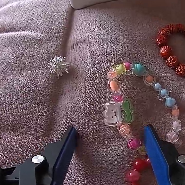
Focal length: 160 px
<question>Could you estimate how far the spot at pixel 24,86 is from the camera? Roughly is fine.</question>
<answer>about 14 cm</answer>
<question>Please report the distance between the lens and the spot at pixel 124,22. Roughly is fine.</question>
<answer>about 17 cm</answer>
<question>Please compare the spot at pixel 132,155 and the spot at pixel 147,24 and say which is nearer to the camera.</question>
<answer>the spot at pixel 132,155</answer>
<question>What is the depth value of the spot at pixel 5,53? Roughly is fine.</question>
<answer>about 16 cm</answer>
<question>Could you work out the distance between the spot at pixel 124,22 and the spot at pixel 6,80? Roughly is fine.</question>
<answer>about 14 cm</answer>
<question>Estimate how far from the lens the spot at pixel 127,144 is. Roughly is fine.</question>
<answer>about 12 cm</answer>
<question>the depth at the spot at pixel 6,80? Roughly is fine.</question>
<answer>about 15 cm</answer>
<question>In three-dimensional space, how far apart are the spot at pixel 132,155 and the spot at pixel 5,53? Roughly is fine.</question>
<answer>about 17 cm</answer>
